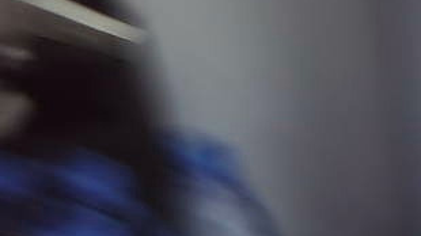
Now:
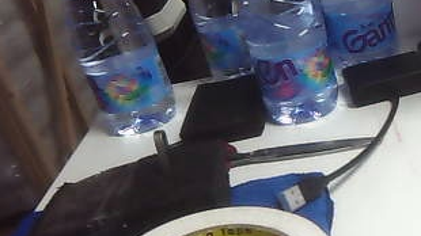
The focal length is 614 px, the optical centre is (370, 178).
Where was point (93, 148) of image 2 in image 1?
out of view
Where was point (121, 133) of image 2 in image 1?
out of view
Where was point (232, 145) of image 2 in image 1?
out of view
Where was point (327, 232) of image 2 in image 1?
out of view
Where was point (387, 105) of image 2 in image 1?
out of view
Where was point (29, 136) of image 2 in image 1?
out of view
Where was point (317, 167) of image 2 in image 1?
out of view
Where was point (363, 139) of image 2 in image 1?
out of view
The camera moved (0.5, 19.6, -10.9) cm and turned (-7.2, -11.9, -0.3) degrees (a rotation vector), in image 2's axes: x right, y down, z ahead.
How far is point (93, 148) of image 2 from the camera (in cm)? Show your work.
Same point in image 1: out of view, so can't triangulate
Depth by eye ~ 57.1 cm
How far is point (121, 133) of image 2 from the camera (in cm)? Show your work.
Same point in image 1: out of view, so can't triangulate
Depth by eye ~ 57.7 cm
